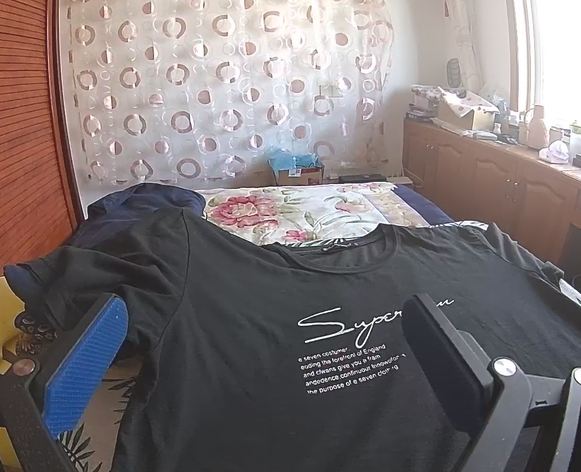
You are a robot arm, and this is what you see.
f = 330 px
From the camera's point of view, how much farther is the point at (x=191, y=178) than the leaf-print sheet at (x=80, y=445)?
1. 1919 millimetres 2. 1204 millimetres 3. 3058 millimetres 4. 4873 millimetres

1. 1919 millimetres

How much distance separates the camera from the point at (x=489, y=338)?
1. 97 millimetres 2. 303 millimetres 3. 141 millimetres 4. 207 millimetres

2. 303 millimetres

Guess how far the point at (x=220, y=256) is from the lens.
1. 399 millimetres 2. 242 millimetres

1. 399 millimetres

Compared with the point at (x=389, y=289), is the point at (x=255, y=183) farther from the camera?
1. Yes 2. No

1. Yes

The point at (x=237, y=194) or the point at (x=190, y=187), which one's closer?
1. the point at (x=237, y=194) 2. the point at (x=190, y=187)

1. the point at (x=237, y=194)

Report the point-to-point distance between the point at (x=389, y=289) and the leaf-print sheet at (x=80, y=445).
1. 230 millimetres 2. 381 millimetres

2. 381 millimetres

